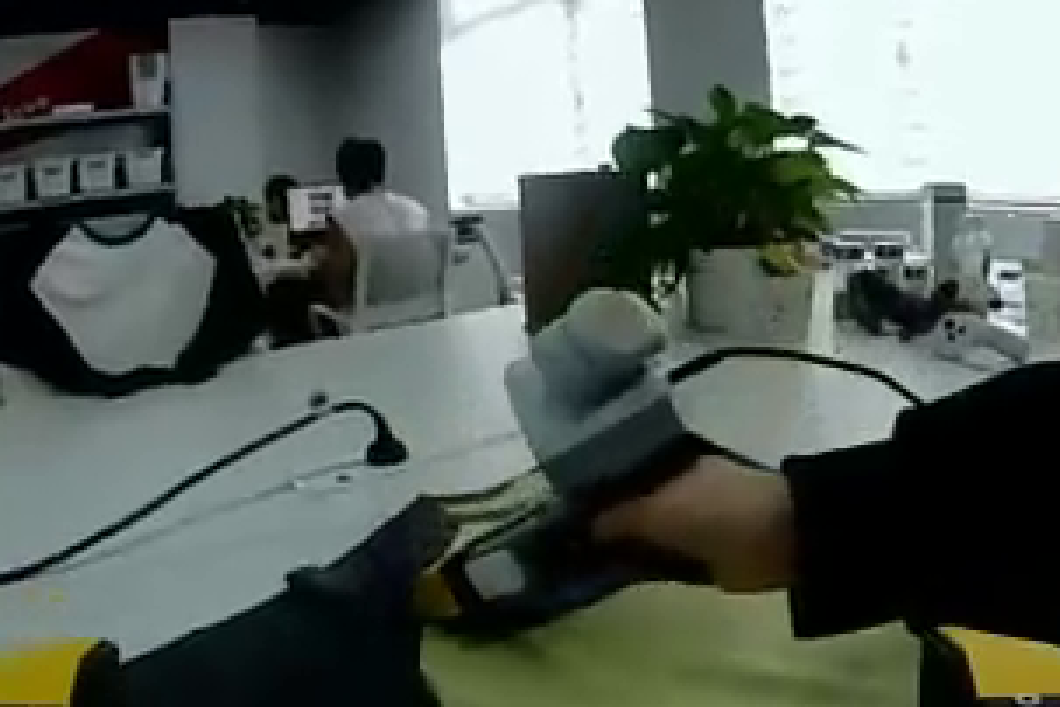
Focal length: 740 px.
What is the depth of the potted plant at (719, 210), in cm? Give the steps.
Physical span ≈ 33.8 cm
Edges: (686, 311), (756, 101)
Span in the image = √((756 − 686)² + (311 − 101)²) = 221 px
Distance from the camera = focal length × physical span / span in the image = 740 × 33.8 / 221 = 113.2 cm
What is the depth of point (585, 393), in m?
0.30
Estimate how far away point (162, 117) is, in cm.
461.3
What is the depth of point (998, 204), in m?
2.10
